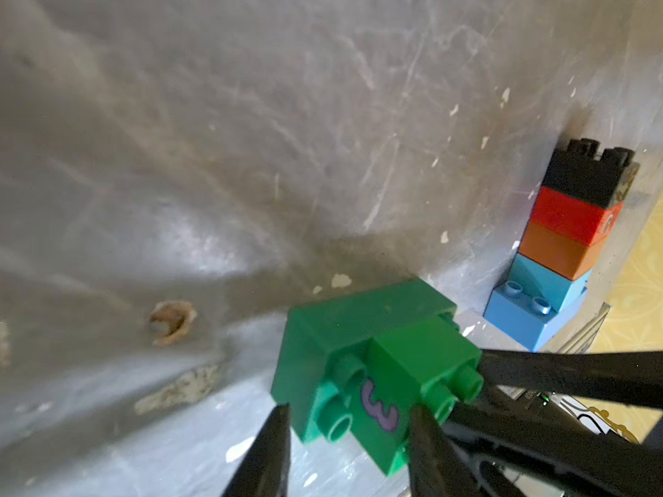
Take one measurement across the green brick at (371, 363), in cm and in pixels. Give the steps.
True span ≈ 6.6 cm
Opposite edges: (298, 435), (443, 295)
Span in the image = sqrt((443 - 298)^2 + (435 - 295)^2) = 202 px
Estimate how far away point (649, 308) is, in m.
0.57
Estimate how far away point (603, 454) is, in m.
0.10
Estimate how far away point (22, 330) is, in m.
0.06
